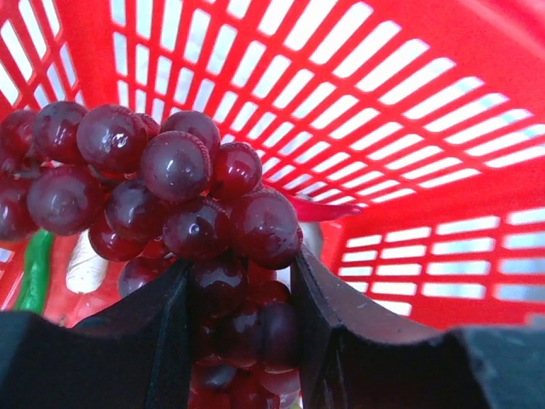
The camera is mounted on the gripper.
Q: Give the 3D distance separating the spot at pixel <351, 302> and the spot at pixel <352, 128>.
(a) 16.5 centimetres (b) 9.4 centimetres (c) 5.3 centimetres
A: (a) 16.5 centimetres
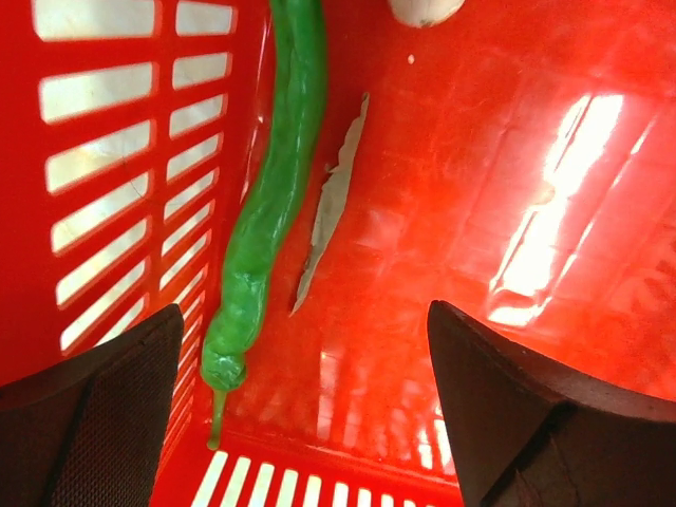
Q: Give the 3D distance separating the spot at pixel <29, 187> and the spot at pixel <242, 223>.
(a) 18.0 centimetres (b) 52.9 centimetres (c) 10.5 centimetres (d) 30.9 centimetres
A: (c) 10.5 centimetres
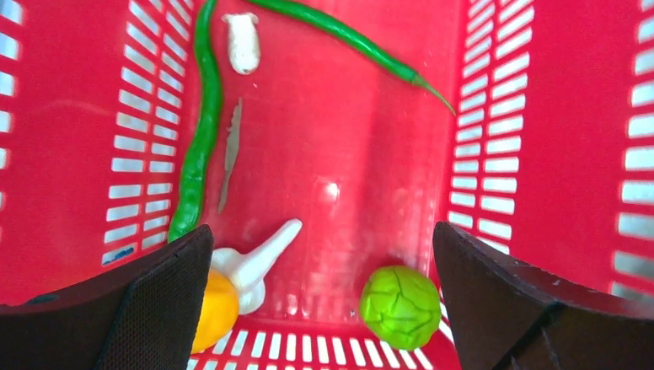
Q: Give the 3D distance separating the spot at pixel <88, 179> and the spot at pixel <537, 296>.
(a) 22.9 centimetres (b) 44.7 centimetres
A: (a) 22.9 centimetres
